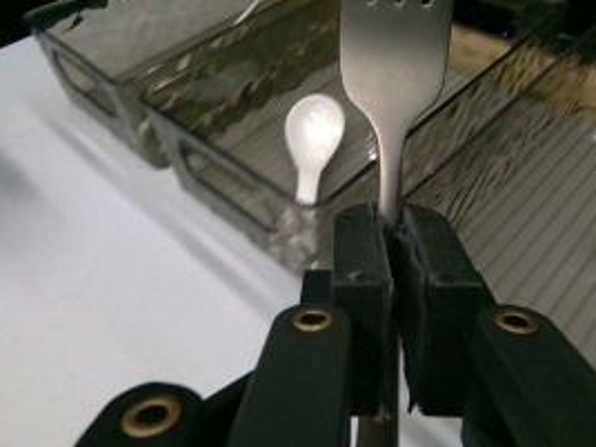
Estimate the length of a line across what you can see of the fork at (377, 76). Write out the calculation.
True span: about 2.2 cm
Edges: (341, 73), (441, 83)
Span in pixels = sqrt((441 - 341)^2 + (83 - 73)^2) = 100 px
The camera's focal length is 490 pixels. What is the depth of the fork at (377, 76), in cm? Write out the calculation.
Distance = focal length * true span / span in pixels = 490 * 2.2 / 100 = 10.8 cm
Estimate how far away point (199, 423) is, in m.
0.05
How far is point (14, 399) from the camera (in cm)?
25.0
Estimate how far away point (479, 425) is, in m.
0.07
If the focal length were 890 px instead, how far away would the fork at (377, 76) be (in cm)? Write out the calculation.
Distance = focal length * true span / span in pixels = 890 * 2.2 / 100 = 19.6 cm
